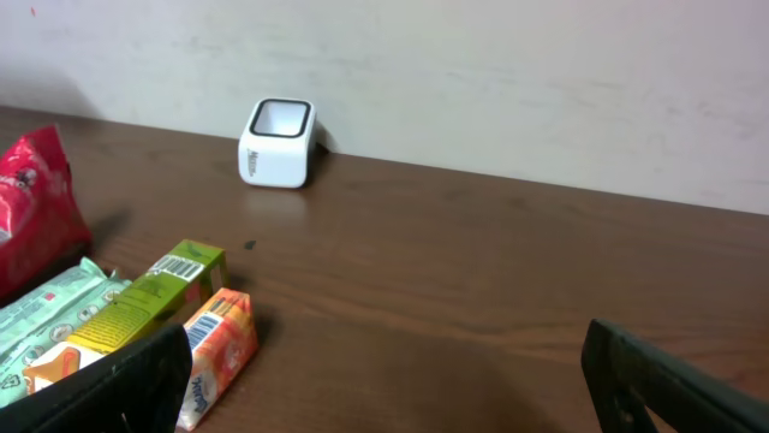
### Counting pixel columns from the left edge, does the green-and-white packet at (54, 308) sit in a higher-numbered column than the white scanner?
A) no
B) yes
A) no

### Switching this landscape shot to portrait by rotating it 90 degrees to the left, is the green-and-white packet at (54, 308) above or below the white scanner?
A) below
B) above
A) below

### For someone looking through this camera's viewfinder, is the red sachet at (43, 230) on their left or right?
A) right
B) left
B) left

